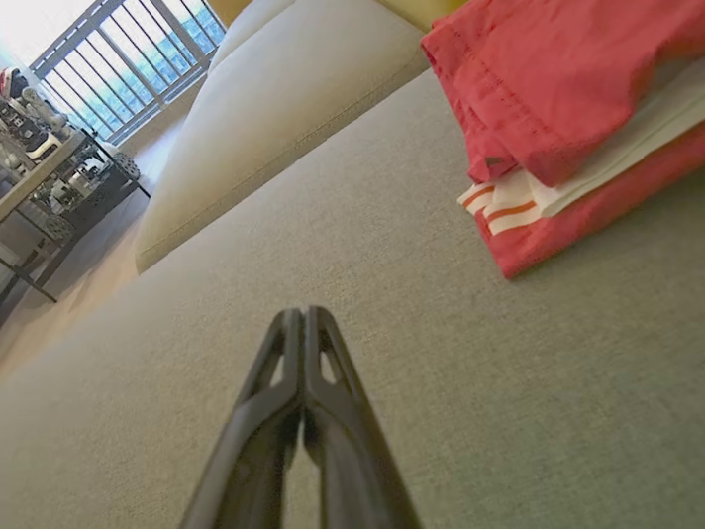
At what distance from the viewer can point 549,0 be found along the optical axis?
0.764ft

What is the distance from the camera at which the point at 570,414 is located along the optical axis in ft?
0.555

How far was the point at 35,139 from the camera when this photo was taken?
2625 mm

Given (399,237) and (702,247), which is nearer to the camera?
(702,247)

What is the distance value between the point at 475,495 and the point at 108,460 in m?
0.224

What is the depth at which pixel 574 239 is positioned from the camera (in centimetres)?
20.2

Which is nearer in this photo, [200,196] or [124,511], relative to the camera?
[124,511]

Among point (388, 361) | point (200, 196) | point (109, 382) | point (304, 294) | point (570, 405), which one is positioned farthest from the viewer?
point (200, 196)

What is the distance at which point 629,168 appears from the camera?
189 millimetres

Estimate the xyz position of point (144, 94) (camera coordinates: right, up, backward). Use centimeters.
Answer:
(-170.8, 139.6, -380.2)

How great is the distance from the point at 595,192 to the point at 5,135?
3.243m

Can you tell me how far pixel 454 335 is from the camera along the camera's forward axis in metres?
0.210

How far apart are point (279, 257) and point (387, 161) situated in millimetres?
97

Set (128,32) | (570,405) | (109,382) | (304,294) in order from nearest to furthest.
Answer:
(570,405), (304,294), (109,382), (128,32)

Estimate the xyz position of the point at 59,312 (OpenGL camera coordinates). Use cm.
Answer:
(-123.9, -20.9, -196.1)

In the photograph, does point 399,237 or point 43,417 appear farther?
point 43,417

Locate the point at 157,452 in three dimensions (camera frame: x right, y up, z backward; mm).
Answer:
(-107, -103, -263)

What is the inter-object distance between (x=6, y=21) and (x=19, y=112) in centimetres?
142.7

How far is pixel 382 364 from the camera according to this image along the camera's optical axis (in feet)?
0.719

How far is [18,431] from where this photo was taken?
1.298ft

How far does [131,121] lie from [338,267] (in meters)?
4.049

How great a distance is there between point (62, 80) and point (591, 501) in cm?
449.2

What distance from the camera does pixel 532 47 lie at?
0.737 ft
